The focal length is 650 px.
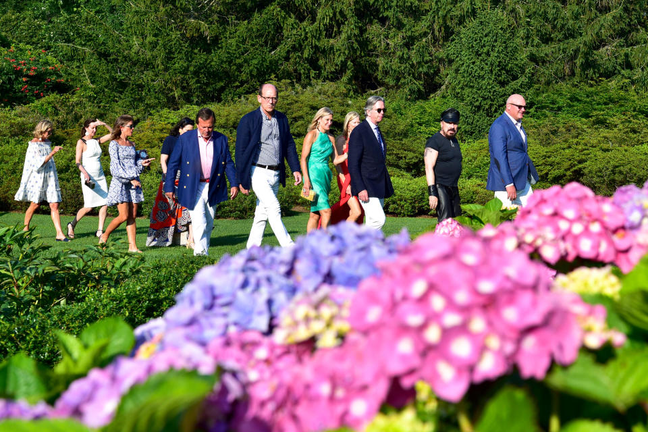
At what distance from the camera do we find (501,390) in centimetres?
104

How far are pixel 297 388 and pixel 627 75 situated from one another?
28252 mm

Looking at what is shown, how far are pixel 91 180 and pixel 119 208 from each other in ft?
5.36

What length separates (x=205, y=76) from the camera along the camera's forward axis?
83.4 feet

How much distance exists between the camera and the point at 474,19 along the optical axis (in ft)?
85.4

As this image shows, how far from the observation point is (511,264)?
3.66 ft

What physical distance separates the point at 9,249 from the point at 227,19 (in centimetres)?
2479

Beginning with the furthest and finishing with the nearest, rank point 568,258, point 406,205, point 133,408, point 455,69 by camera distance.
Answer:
point 455,69 → point 406,205 → point 568,258 → point 133,408

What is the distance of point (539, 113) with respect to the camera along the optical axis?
926 inches

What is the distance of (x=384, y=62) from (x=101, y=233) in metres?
18.6

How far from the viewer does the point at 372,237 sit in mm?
1675

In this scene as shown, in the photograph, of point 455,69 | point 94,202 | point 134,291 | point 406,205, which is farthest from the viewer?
point 455,69

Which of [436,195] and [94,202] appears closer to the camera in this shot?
[436,195]

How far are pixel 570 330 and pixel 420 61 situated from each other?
26878 mm

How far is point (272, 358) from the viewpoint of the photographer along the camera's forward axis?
1.36m

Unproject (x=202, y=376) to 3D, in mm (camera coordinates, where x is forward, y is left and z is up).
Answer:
(1101, 206, -270)

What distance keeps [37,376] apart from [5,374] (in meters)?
0.07

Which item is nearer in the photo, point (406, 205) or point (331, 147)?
point (331, 147)

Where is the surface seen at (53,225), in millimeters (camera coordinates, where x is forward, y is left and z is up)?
(13000, 5387, -182)

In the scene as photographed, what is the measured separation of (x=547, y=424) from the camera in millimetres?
1238

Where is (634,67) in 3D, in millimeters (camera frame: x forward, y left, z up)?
(26234, -12472, 5958)

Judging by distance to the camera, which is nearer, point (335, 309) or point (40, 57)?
point (335, 309)

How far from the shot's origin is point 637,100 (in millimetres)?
23031
